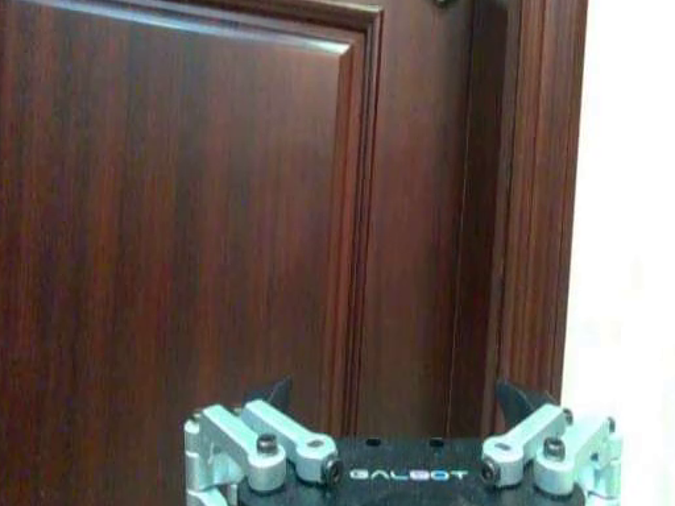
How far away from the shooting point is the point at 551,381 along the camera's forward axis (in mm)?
415

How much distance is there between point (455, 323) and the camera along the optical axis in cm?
52.0

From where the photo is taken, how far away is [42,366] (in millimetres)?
504

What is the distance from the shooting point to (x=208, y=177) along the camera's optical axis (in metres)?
0.507

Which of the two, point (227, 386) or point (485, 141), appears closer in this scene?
point (485, 141)

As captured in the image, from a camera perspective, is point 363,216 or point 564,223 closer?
point 564,223

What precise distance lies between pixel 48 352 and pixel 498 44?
0.558 metres

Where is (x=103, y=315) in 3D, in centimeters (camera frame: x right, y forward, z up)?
(-26.0, 50.6, -5.2)

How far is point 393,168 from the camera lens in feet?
1.702

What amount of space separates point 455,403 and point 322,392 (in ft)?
0.528

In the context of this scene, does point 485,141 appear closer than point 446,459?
No

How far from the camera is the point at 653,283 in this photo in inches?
17.41

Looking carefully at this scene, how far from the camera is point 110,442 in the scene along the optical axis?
0.513 metres

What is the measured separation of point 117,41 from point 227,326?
0.873 feet

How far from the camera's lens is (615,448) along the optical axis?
5.76 inches

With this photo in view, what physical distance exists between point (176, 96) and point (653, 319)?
0.564m

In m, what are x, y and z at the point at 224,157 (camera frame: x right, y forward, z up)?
(-0.128, 0.508, 0.083)
